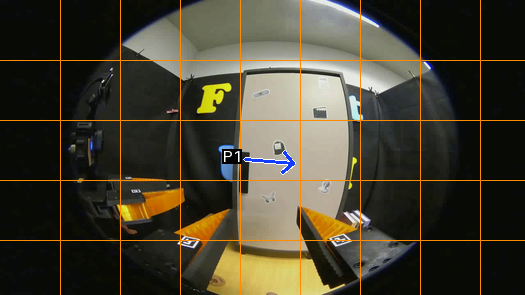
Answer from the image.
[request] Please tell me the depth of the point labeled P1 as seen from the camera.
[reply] approximately 0.363 m
